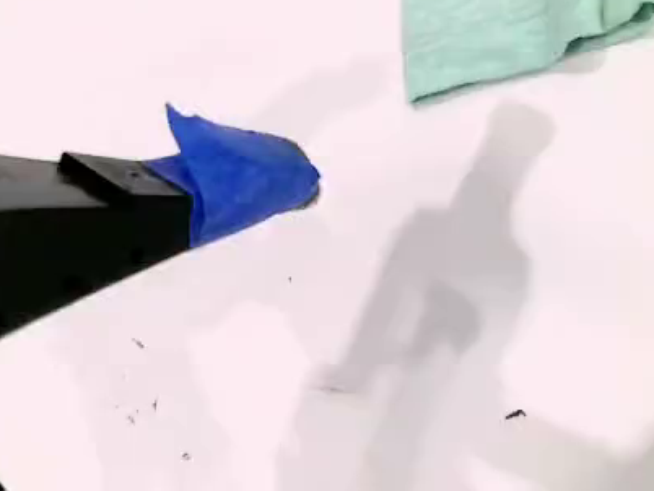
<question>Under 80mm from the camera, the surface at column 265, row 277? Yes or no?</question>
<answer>No.</answer>
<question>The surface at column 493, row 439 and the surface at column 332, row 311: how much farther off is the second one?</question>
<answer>~31mm.</answer>
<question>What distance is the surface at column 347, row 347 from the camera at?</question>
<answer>~172mm.</answer>
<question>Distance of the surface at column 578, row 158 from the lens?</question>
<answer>~137mm.</answer>
